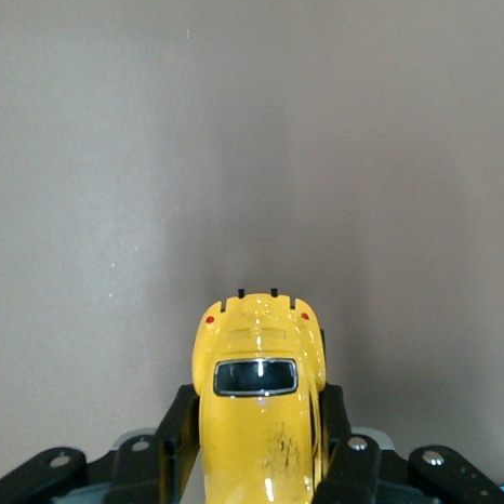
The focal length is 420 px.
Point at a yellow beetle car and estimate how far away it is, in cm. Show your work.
Pixel: (259, 355)
Opposite edges: (200, 399), (318, 396)
Apparent size = √((318 − 200)² + (399 − 396)²) = 118 px
Physical size ≈ 3.8 cm
Depth = focal length × physical size / apparent size = 420 × 3.8 / 118 = 13.5 cm
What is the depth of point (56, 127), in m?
0.259
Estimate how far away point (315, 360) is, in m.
0.141
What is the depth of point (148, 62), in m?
0.271
